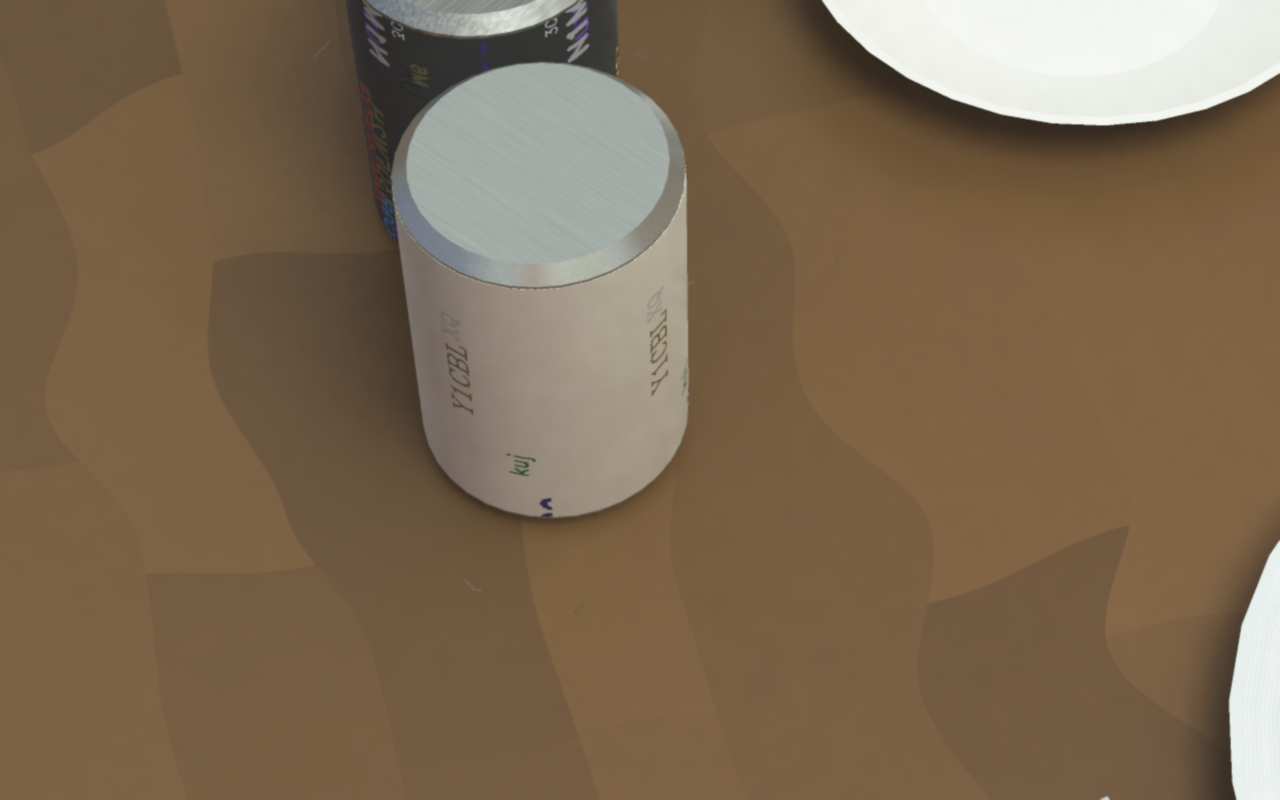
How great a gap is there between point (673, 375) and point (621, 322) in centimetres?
4.6

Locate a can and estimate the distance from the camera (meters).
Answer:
(546, 286), 0.729 meters

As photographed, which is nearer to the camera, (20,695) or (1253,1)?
(20,695)

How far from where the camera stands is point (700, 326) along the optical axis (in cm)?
85.4

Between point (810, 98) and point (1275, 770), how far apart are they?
26.6 centimetres

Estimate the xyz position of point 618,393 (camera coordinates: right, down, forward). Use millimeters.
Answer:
(-6, -2, 773)

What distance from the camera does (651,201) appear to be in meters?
0.739

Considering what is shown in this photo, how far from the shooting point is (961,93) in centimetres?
87.1

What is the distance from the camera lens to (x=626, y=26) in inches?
36.33

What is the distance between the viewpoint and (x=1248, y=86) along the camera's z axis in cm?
87.0

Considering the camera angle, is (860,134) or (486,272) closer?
(486,272)

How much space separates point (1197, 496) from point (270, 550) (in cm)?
25.3

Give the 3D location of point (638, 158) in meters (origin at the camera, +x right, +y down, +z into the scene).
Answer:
(0.000, -0.060, 0.747)

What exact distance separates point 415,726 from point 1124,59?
1.005 feet

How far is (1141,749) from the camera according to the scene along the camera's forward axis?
77.1 cm

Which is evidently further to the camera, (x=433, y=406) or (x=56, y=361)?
(x=56, y=361)

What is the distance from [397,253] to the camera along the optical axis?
872mm

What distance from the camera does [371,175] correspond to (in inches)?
34.01
